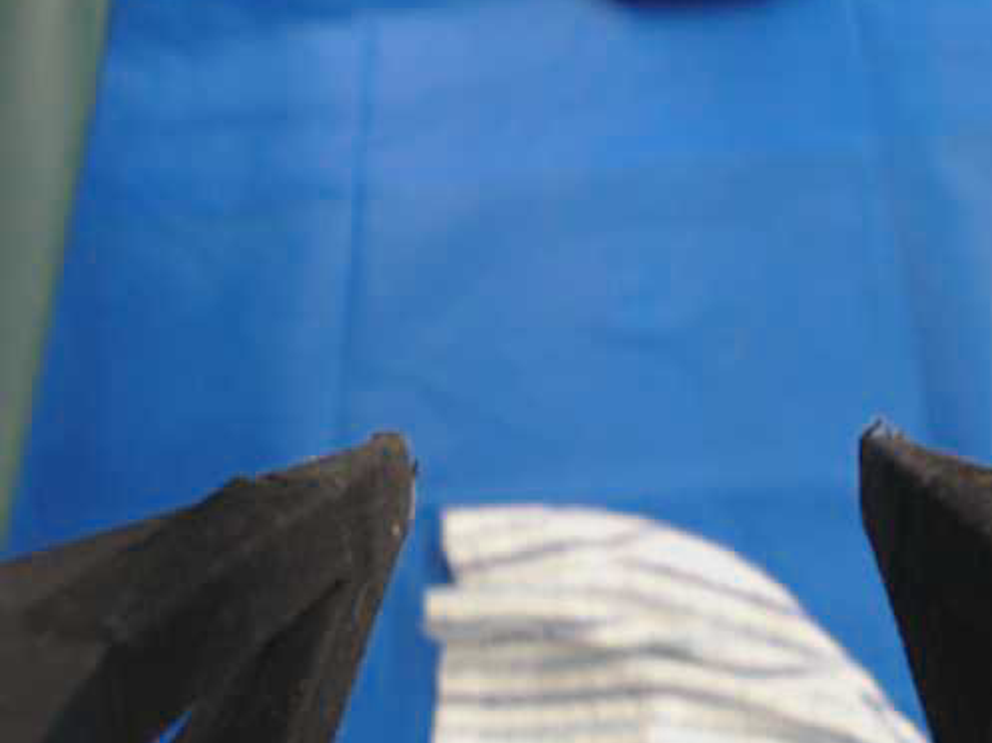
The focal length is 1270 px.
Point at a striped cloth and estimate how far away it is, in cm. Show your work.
Location: (641, 694)
Endpoints: (440, 676), (869, 676)
Apparent size = 869 - 440 = 429 px
Actual size ≈ 17.6 cm
Distance from the camera = focal length × actual size / apparent size = 1270 × 17.6 / 429 = 52.1 cm
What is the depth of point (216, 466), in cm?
59.4
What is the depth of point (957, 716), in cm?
13.1
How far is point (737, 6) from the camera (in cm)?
70.5
